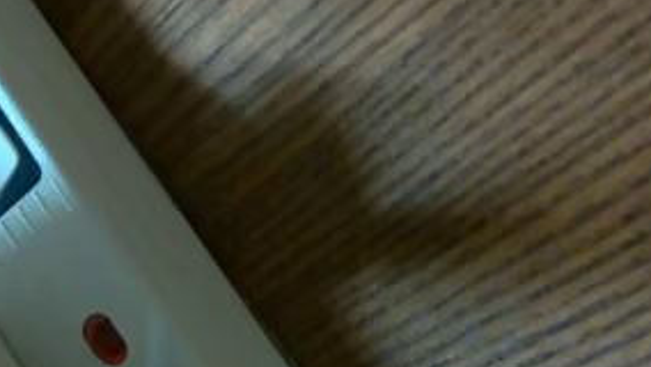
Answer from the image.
(1) If you measured straight from the spot at pixel <260, 244> to the spot at pixel <354, 212> with a ruler, what would you get (meters)?
Solution: About 0.016m.
(2) How far is the spot at pixel <585, 83> from where the picture was taken (meters)?
Solution: About 0.086m.
(3) I'd like to know the distance between the spot at pixel <585, 83> and the spot at pixel <276, 345>. Use meters.
Solution: About 0.055m.
(4) For the log: distance between the spot at pixel <505, 324> and the spot at pixel <466, 205> (meters)?
Solution: About 0.016m.
